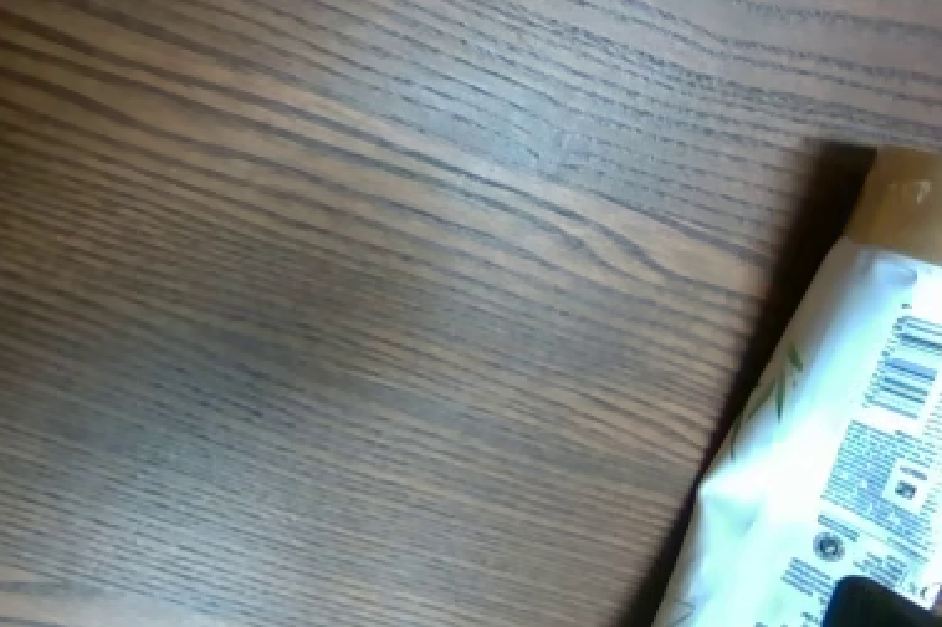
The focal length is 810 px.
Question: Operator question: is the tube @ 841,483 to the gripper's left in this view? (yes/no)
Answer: no

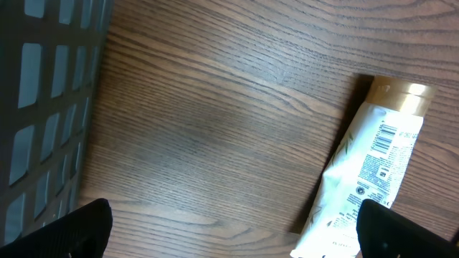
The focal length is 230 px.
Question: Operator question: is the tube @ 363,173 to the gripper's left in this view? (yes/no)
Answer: no

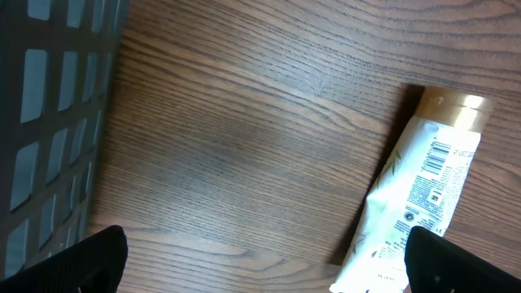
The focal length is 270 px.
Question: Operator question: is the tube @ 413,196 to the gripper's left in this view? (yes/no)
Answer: no

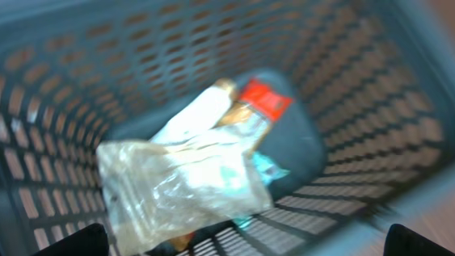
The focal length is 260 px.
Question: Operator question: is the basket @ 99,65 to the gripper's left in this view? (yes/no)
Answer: yes

